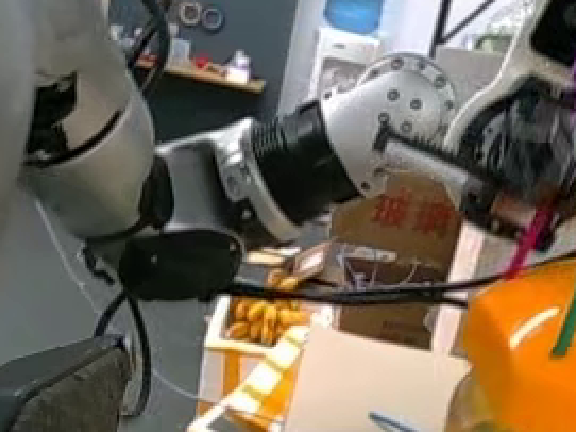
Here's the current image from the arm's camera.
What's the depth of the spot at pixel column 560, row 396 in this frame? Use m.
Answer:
0.214 m
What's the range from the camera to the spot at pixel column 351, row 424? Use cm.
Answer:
55.9 cm
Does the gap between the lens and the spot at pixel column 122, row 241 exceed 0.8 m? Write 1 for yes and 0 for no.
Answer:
0
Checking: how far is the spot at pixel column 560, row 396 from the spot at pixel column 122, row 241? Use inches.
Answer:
11.1 in
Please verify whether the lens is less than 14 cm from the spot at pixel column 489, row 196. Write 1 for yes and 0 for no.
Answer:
0
